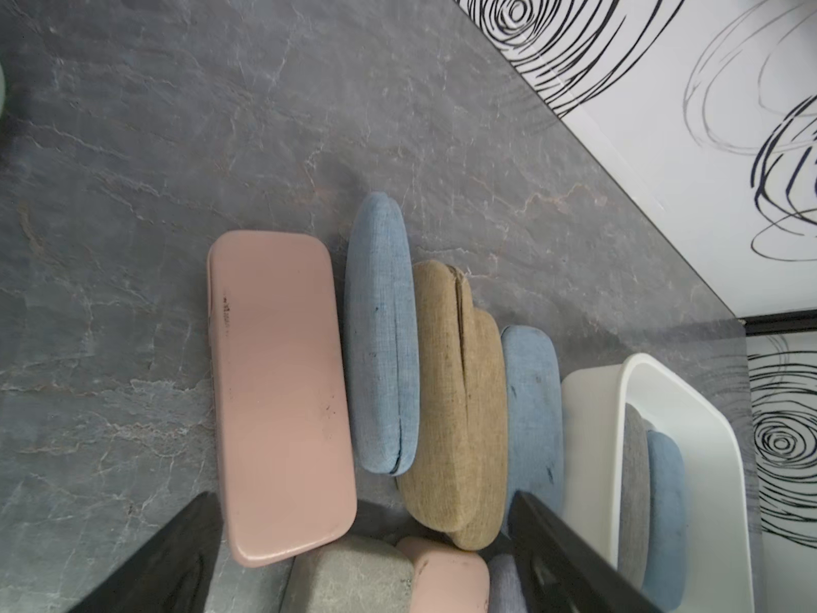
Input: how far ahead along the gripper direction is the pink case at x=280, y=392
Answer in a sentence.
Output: Measured along the approach axis, the fingertips are short of the pink case at x=280, y=392 by 83 mm.
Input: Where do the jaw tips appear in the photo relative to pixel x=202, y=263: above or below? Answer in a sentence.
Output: In the photo, the jaw tips are below pixel x=202, y=263.
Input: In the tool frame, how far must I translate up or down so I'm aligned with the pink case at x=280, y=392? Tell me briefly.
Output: It's 32 mm down in the gripper's frame.
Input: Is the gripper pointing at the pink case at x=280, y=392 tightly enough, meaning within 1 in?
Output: No.
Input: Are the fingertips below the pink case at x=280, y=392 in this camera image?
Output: Yes.
